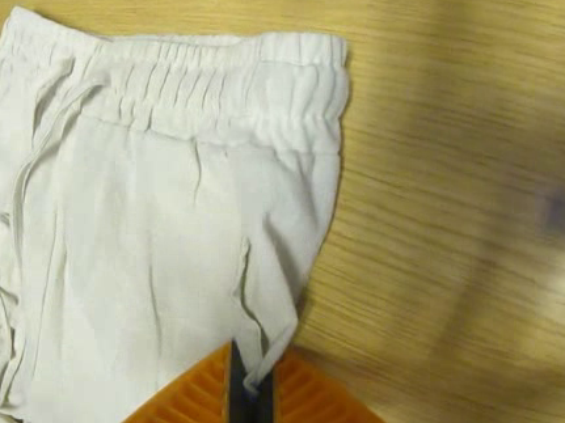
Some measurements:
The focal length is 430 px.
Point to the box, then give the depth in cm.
I can't spot any box.
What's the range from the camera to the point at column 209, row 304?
About 15.8 cm.
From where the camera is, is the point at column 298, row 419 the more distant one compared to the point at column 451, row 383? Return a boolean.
false
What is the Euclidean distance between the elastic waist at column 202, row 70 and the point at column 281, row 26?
About 3.9 cm.
